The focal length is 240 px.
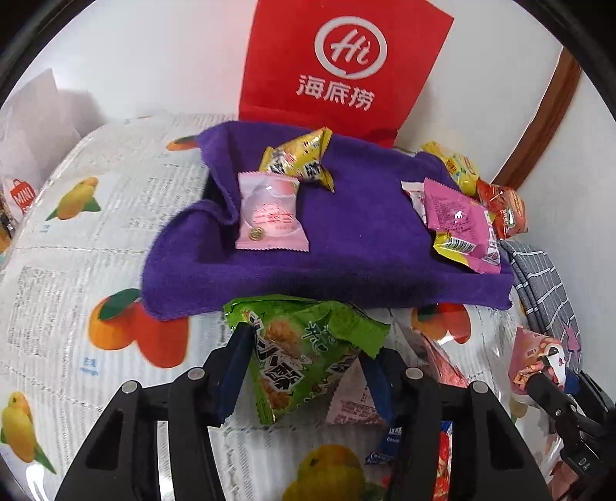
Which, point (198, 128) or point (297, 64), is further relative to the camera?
point (198, 128)

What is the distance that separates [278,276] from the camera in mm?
131

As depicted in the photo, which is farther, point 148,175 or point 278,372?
point 148,175

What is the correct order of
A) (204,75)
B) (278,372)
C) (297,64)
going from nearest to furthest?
(278,372) → (297,64) → (204,75)

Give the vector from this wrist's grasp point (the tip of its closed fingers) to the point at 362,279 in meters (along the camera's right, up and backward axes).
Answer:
(0.037, 0.028, -0.014)

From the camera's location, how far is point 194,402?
0.200 ft

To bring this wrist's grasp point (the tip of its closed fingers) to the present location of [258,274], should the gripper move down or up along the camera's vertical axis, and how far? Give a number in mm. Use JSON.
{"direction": "up", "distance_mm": 31}

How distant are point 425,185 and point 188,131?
1.065ft

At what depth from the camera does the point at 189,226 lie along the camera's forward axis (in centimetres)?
13.2

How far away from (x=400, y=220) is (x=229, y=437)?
0.830 ft

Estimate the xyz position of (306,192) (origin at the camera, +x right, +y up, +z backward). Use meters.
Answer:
(0.002, 0.074, -0.226)

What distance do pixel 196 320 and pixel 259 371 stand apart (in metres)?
0.06

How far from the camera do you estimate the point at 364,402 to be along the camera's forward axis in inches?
4.47

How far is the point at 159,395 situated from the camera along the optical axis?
2.60 inches

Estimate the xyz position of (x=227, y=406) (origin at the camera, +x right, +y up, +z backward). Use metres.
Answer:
(-0.027, -0.050, -0.071)

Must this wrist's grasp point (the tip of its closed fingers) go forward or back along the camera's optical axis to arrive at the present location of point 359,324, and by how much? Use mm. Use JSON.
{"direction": "back", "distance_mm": 38}

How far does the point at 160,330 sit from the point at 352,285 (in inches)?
4.95

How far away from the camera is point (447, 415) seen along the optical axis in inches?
2.36

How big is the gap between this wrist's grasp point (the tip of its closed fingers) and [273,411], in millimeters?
49

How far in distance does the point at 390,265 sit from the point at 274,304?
0.12 meters

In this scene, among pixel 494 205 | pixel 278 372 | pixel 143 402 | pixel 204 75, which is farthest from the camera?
pixel 494 205

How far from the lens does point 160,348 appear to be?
0.12 m

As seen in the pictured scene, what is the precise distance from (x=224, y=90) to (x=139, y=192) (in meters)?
0.24

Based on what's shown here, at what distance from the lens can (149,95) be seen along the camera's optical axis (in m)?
0.25

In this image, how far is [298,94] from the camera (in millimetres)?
225

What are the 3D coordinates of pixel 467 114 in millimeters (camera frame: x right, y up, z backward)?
(357, 335, -339)

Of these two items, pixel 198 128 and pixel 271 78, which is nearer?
pixel 271 78
